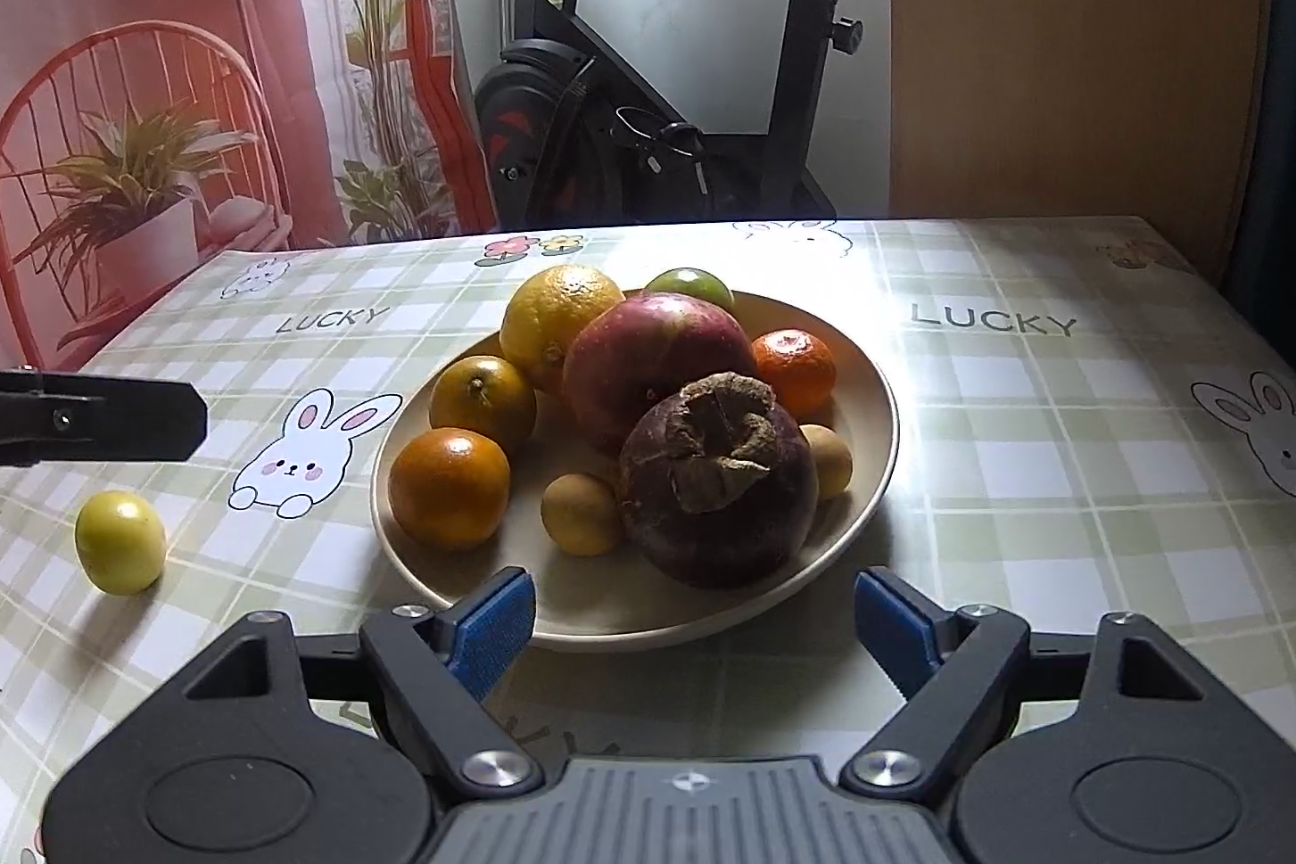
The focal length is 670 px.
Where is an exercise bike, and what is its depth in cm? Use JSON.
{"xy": [584, 141], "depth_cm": 114.8}
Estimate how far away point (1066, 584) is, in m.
0.19
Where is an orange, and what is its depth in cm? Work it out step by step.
Pixel: (796, 362)
Opposite edges: (770, 332), (825, 402)
Span in pixels = √((825 - 770)² + (402 - 332)²) = 89 px
Physical span ≈ 3.5 cm
Depth = focal length × physical span / span in pixels = 670 × 3.5 / 89 = 26.3 cm
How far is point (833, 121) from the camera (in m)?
1.17
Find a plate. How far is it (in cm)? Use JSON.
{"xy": [614, 599], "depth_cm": 20.4}
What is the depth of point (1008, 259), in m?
0.38
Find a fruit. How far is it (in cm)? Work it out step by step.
Pixel: (564, 298)
Opposite edges: (517, 368), (589, 267)
Span in pixels = √((589 - 517)² + (368 - 267)²) = 124 px
Physical span ≈ 5.2 cm
Depth = focal length × physical span / span in pixels = 670 × 5.2 / 124 = 28.1 cm
